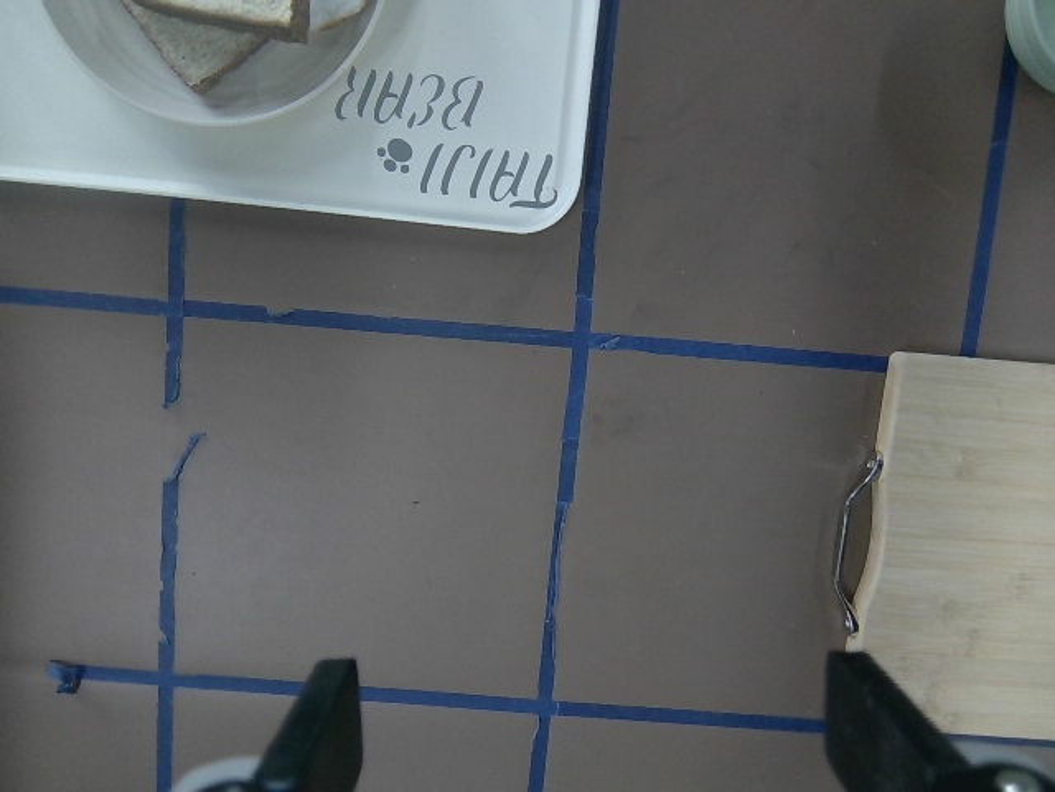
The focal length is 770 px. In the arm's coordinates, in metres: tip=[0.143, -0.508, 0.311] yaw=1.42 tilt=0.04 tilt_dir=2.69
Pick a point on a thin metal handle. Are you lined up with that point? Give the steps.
Thin metal handle: pixel (874, 469)
Spot straight below the gripper: (546, 452)
Error right in the image ≈ 0.200 m
Error up in the image ≈ -0.014 m
Image right, in the arm's axes = (cos(yaw), sin(yaw)) = (cos(1.42), sin(1.42)) = (0.150, 0.989)
Image up, in the arm's axes = (-sin(yaw), cos(yaw)) = (-0.989, 0.150)
Move = error right × image right + error up × image up = 0.200 × (0.150, 0.989) + (-0.014) × (-0.989, 0.150) = (0.044, 0.196) m
Goal = tip + move = (0.143, -0.508) + (0.044, 0.196) = (0.187, -0.312) m
Length of the move = √(0.044² + 0.196²) = 0.201 m
Lined up (within 0.02 m)? 0.201 ≥ 0.02, so no
